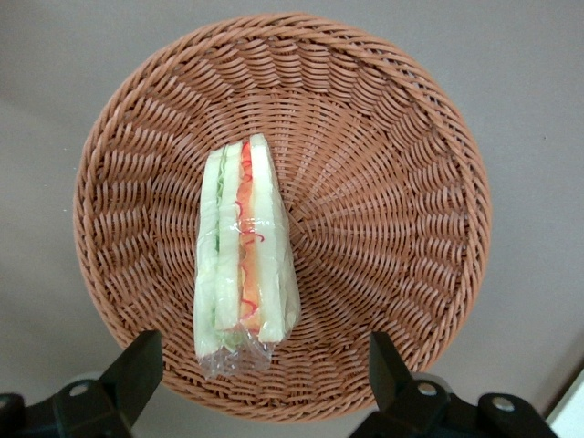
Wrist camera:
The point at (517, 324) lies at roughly 309 mm from the camera.
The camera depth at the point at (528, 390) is 320 mm.
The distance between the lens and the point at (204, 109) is 273 mm.
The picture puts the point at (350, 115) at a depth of 270 mm.
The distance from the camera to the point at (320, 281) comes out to 293 mm.
